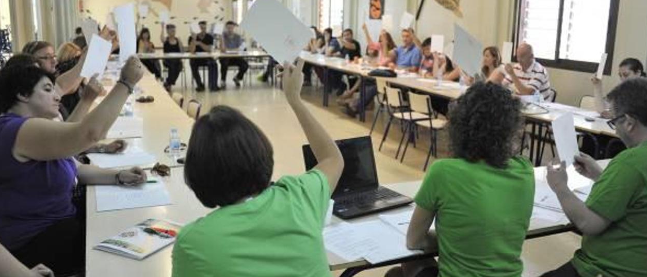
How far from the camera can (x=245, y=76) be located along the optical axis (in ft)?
42.7

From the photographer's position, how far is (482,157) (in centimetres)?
180

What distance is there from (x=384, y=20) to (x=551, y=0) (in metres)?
3.00

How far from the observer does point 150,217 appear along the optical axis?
88.4 inches

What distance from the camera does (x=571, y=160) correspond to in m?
2.32

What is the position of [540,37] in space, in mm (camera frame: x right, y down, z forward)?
(2682, -1244, 7157)

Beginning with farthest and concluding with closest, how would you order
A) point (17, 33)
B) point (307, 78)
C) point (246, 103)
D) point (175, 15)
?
point (175, 15)
point (307, 78)
point (246, 103)
point (17, 33)

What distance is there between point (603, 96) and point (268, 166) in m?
4.71

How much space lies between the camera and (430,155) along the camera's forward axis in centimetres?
596

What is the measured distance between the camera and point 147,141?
3651 millimetres

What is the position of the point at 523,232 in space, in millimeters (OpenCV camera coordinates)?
(630, 295, 1820)

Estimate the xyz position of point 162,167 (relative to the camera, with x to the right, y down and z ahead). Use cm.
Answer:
(-79, 14, 285)

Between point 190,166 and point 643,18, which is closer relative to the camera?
point 190,166

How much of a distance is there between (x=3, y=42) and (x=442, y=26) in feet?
19.4

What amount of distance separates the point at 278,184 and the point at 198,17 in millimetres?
17189

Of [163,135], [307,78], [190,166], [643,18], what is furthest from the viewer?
[307,78]

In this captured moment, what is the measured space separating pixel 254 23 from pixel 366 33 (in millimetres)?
9105

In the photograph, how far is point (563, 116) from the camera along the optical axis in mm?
2308

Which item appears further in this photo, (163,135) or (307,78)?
(307,78)

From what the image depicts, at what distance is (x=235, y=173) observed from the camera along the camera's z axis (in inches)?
47.0

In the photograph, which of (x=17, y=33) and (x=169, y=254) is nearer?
(x=169, y=254)

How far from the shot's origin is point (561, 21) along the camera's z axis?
679 centimetres

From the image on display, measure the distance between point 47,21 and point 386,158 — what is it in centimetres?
669
